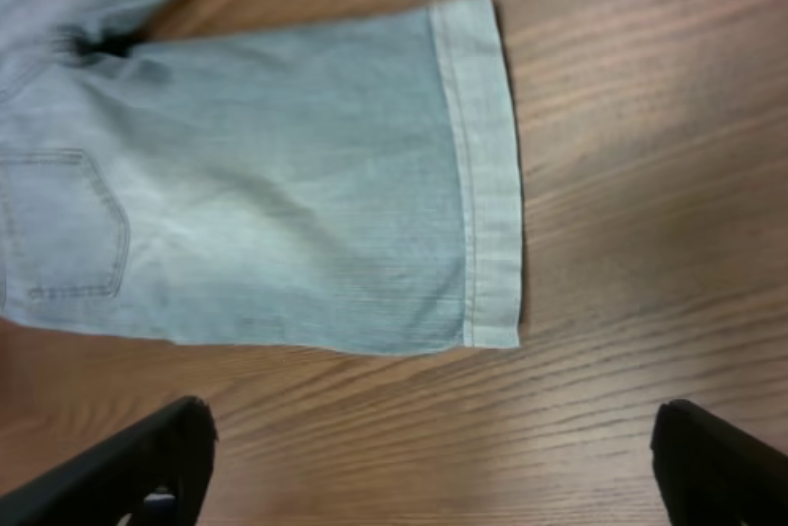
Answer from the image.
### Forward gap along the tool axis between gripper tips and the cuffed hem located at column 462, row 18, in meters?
~0.239m

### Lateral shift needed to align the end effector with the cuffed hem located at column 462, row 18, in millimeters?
15mm right

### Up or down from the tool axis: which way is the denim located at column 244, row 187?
down

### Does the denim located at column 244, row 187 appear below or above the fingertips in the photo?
above

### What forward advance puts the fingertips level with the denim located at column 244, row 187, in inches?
~10.7in

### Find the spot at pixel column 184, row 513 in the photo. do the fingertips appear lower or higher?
higher

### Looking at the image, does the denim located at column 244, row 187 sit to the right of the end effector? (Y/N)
N

